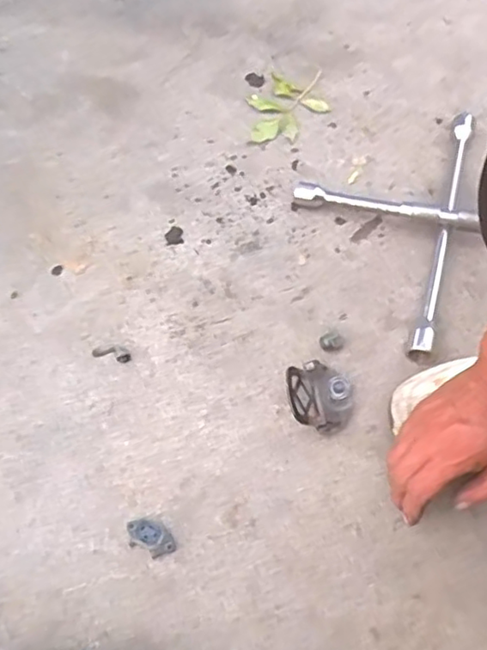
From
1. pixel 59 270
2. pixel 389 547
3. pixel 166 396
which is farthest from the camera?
pixel 59 270

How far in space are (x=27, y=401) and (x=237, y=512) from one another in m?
0.24

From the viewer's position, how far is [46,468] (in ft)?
1.99

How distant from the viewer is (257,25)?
3.041 feet

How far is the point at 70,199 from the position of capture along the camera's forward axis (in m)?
0.77

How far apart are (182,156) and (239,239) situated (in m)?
0.15

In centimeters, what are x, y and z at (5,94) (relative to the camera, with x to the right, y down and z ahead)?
(-31.7, -30.7, 84.4)

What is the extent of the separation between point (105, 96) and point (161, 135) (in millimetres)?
106

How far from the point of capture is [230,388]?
642mm

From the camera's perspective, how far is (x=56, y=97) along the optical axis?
2.742 ft

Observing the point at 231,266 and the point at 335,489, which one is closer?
the point at 335,489

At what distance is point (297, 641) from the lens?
20.78 inches

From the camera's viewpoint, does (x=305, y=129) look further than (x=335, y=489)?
Yes

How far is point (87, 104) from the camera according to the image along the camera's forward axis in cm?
84.4

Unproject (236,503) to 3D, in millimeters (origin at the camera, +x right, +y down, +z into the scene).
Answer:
(-6, 165, 586)

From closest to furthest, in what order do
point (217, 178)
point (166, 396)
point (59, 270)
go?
point (166, 396), point (59, 270), point (217, 178)

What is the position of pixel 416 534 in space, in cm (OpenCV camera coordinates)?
(15.5, 18.7, 56.3)

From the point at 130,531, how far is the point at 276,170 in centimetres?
45.8

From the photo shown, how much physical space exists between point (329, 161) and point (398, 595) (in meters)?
0.51

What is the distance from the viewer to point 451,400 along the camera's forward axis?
529 mm

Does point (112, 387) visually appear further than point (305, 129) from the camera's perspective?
No

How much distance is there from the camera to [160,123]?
2.712 ft

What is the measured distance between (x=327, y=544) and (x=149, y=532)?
159mm
